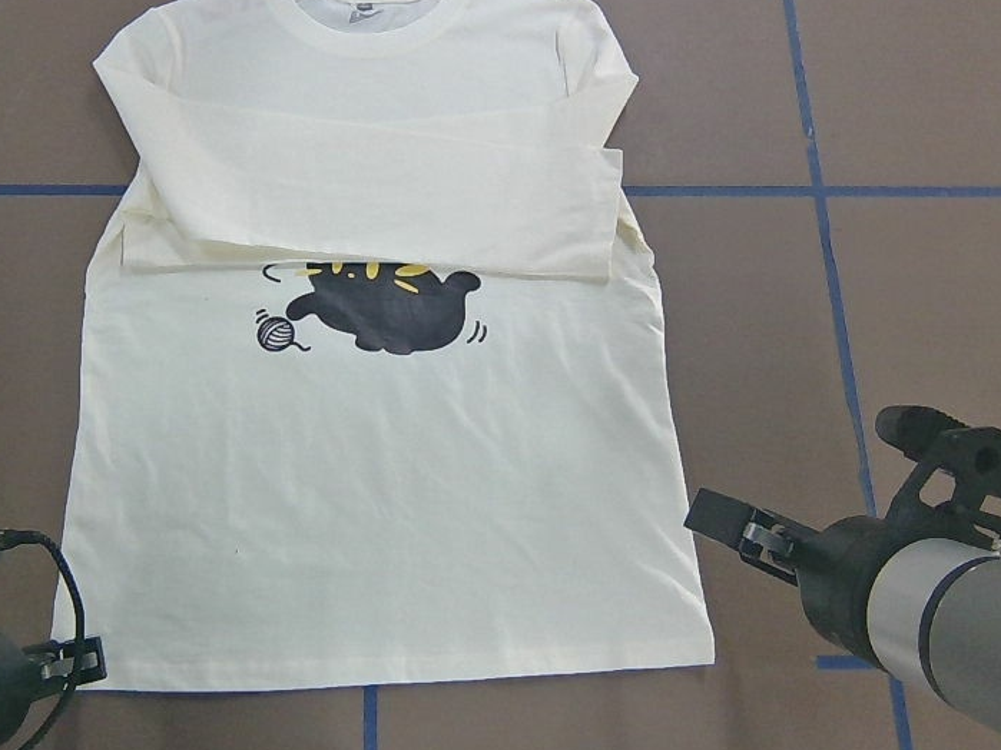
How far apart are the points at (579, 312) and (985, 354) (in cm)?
34.7
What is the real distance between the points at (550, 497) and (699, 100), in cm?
40.3
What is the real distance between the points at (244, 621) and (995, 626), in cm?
51.5
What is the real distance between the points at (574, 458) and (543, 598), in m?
0.114
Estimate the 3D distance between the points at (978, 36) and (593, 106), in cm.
40.1
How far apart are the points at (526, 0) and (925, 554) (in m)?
0.652
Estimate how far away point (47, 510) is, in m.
0.795
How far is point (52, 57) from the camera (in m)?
0.941
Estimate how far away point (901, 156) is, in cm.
91.9
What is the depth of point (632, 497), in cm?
79.8
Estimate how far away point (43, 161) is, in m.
0.903
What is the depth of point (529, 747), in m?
0.737
